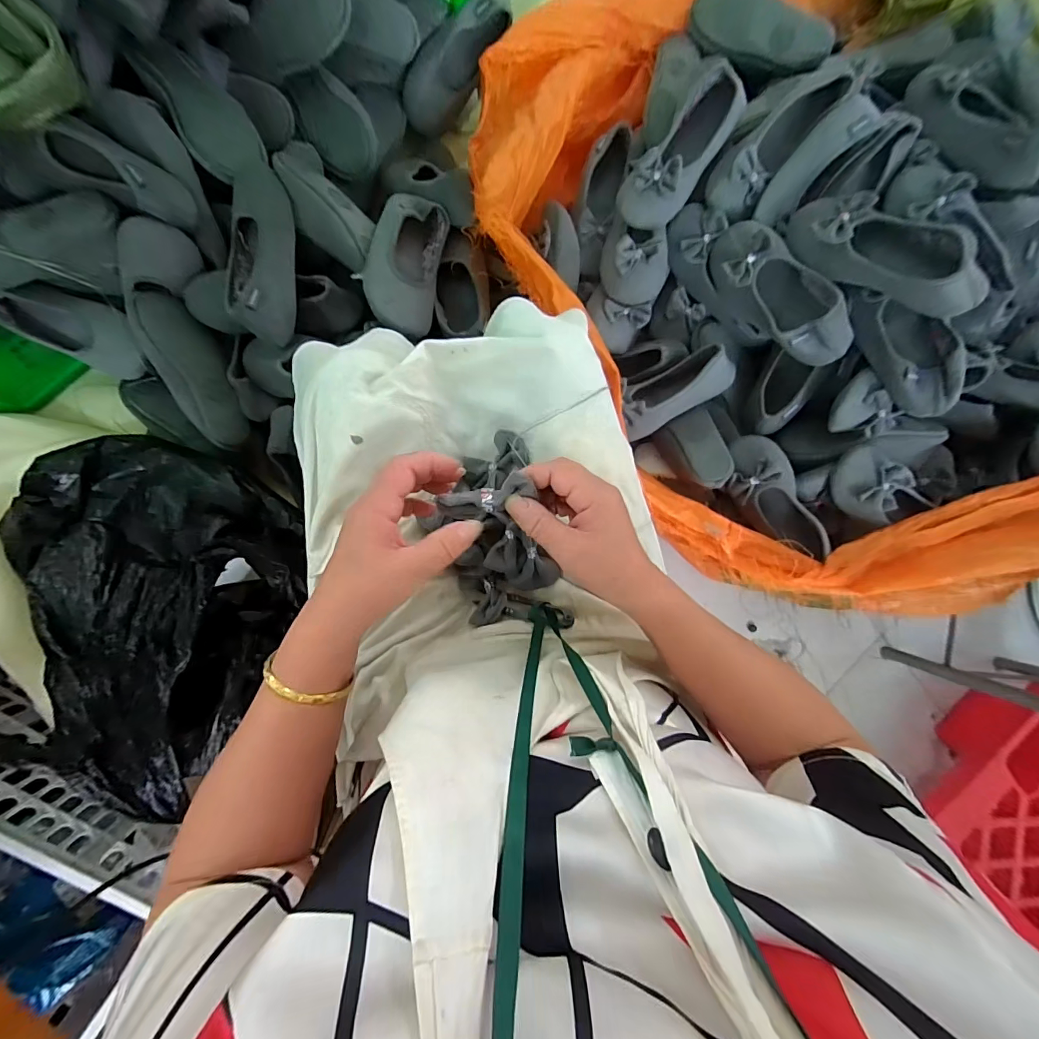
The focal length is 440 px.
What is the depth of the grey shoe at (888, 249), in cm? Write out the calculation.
Opposite edges: (789, 220), (990, 289)
True size across the view ≈ 27.9 cm
Apparent size = sqrt((990 - 789)^2 + (289 - 220)^2) = 213 px
Distance = focal length * true size / apparent size = 440 * 27.9 / 213 = 57.6 cm
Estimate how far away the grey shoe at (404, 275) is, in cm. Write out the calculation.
Opposite edges: (414, 195), (390, 329)
True size across the view ≈ 19.5 cm
Apparent size = sqrt((414 - 390)^2 + (329 - 195)^2) = 136 px
Distance = focal length * true size / apparent size = 440 * 19.5 / 136 = 63.1 cm
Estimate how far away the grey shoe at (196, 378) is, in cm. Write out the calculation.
Opposite edges: (140, 289), (242, 444)
True size across the view ≈ 27.2 cm
Apparent size = sqrt((242 - 140)^2 + (444 - 289)^2) = 186 px
Distance = focal length * true size / apparent size = 440 * 27.2 / 186 = 64.3 cm
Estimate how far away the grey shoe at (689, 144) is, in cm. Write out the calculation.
Opposite edges: (734, 70), (630, 227)
True size across the view ≈ 28.1 cm
Apparent size = sqrt((734 - 630)^2 + (227 - 70)^2) = 188 px
Distance = focal length * true size / apparent size = 440 * 28.1 / 188 = 65.8 cm
